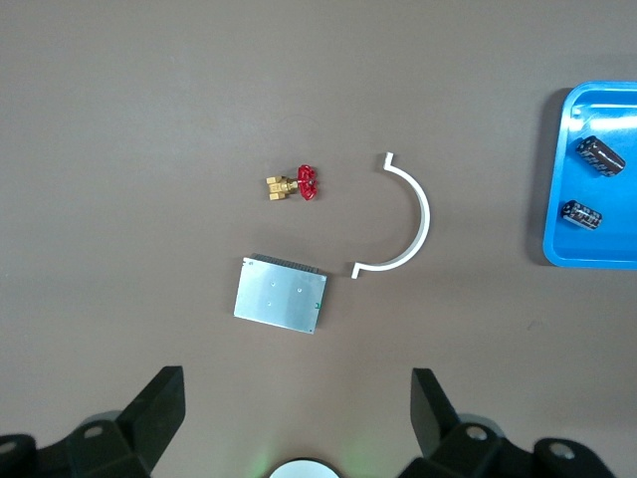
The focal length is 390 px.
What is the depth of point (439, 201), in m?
0.59
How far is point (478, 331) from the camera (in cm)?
63.2
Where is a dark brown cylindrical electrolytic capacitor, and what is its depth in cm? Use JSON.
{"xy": [593, 149], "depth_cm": 54.4}
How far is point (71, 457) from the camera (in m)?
0.10
